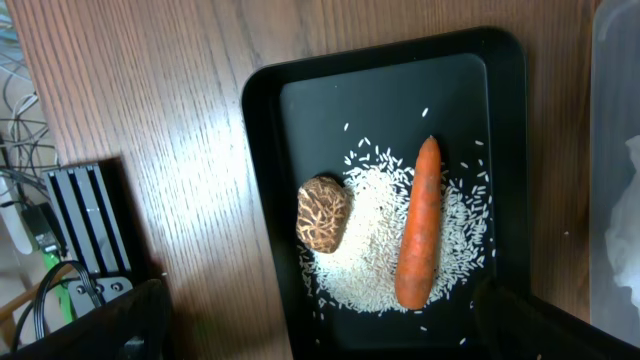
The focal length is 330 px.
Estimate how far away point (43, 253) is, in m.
1.06
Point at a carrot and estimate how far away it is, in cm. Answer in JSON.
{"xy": [416, 259], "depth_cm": 24.9}
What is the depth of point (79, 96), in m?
0.29
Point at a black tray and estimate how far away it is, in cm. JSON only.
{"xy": [454, 73], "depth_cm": 23.7}
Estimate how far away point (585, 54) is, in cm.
22.4
